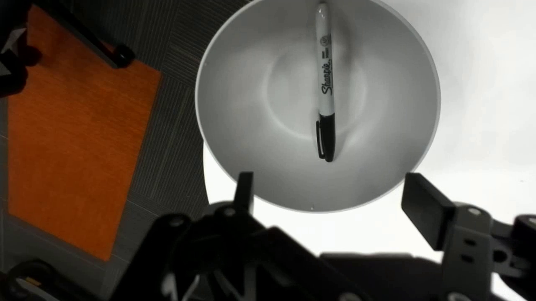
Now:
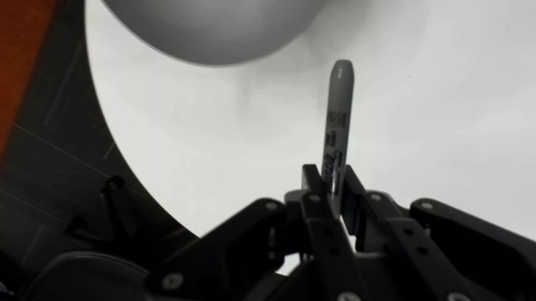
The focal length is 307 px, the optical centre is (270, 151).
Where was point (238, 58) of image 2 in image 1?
[344, 203]
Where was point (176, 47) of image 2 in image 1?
[288, 198]
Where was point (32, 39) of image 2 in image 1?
[138, 131]
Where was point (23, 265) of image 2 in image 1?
out of view
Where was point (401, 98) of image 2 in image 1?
[516, 203]
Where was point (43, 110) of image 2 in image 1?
[148, 187]
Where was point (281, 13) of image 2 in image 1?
[378, 153]
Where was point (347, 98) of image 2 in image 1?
moved
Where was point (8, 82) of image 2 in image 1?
[122, 167]
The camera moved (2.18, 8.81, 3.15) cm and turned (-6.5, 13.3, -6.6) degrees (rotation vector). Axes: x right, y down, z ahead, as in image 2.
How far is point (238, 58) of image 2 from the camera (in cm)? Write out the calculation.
Same point in image 1: (344, 203)
Lens distortion: small
With the camera's turn undone = (344, 203) rotated by (6.5, -13.3, 6.6) degrees = (267, 171)
Parallax in y = 171 - 58 = 113 px
Pixels from centre = 171 - 151 = 20 px
Depth = (focal length * move down - pixels from centre * move ahead) / parallax = (307 * 8.81 - 20 * 3.15) / 113 = (2704.67 - 63) / 113 = 2641.67 / 113 = 23.4 cm
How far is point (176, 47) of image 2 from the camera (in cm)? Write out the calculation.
Same point in image 1: (288, 198)
Lens distortion: small
With the camera's turn undone = (288, 198) rotated by (6.5, -13.3, 6.6) degrees = (213, 161)
Parallax in y = 161 - 47 = 114 px
Pixels from centre = 161 - 151 = 10 px
Depth = (focal length * move down - pixels from centre * move ahead) / parallax = (307 * 8.81 - 10 * 3.15) / 114 = (2704.67 - 31.5) / 114 = 2673.17 / 114 = 23.4 cm
